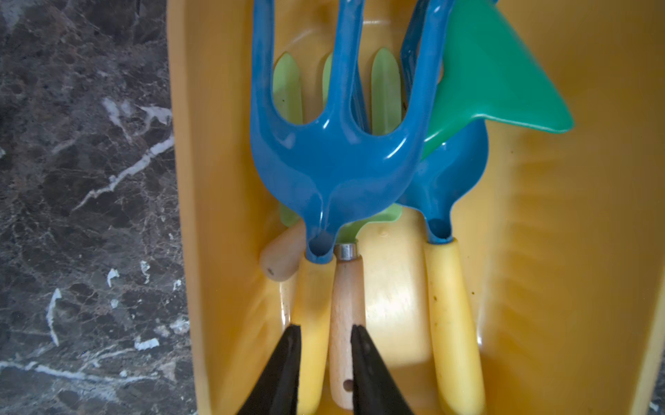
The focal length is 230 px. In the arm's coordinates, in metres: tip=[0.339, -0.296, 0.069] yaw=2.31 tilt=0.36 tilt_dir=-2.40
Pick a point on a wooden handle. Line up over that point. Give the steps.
Wooden handle: at (347, 314)
Where the gripper would land: (325, 319)
Offset right in the image ≈ 0.012 m
Offset up in the image ≈ -0.007 m, after correcting for the viewing angle (in raw pixels, the point is above the landing spot)
Image right, in the arm's axes = (cos(yaw), sin(yaw)) = (cos(2.31), sin(2.31)) = (-0.674, 0.739)
Image up, in the arm's axes = (-sin(yaw), cos(yaw)) = (-0.739, -0.674)
Move = offset right * image right + offset up * image up = 0.012 * (-0.674, 0.739) + (-0.007) * (-0.739, -0.674) = (-0.003, 0.014) m
Target = tip + move = (0.339, -0.296) + (-0.003, 0.014) = (0.336, -0.282) m
Distance to move = sqrt((-0.003)^2 + 0.014^2) = 0.014 m
Lined up before moving (within 0.02 m)? 0.014 < 0.02, so yes
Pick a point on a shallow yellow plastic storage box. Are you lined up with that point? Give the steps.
Shallow yellow plastic storage box: at (559, 219)
Where the gripper would land: (325, 319)
Offset right in the image ≈ 0.111 m
Offset up in the image ≈ 0.042 m
Image right, in the arm's axes = (cos(yaw), sin(yaw)) = (cos(2.31), sin(2.31)) = (-0.674, 0.739)
Image up, in the arm's axes = (-sin(yaw), cos(yaw)) = (-0.739, -0.674)
Move = offset right * image right + offset up * image up = 0.111 * (-0.674, 0.739) + 0.042 * (-0.739, -0.674) = (-0.106, 0.054) m
Target = tip + move = (0.339, -0.296) + (-0.106, 0.054) = (0.233, -0.242) m
Distance to move = sqrt((-0.106)^2 + 0.054^2) = 0.119 m
Lined up (within 0.02 m)? 0.119 >= 0.02, so no
